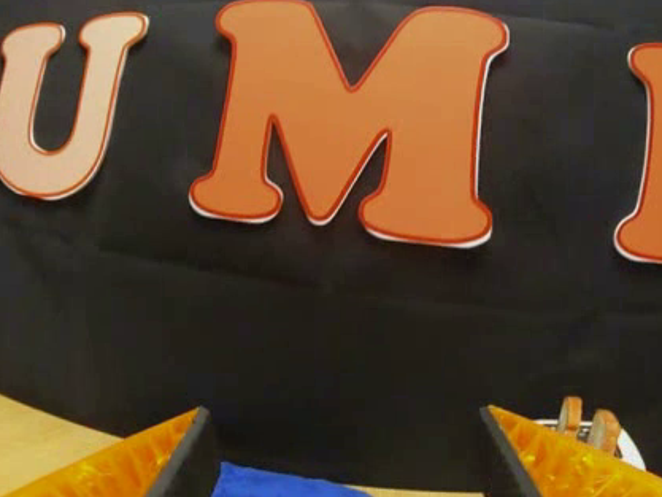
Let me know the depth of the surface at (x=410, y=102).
roughly 22.0 in
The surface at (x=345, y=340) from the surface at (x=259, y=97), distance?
roughly 13.7 in
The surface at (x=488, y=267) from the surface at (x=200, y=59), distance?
roughly 18.5 in
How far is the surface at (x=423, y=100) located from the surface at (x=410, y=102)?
roughly 0.6 in
